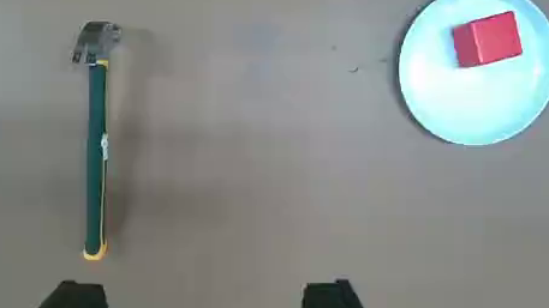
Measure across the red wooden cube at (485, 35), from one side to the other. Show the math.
True span ≈ 4.9 cm
Edges: (481, 18), (493, 62)
Span in the image = √((493 - 481)² + (62 - 18)²) = 46 px
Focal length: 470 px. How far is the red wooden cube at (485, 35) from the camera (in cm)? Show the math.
Depth = focal length · true span / span in the image = 470 · 4.9 / 46 = 50.1 cm
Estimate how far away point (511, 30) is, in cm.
49.6
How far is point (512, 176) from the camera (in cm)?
56.7
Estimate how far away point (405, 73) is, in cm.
54.6
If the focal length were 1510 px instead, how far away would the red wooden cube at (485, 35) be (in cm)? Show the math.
Depth = focal length · true span / span in the image = 1510 · 4.9 / 46 = 160.8 cm
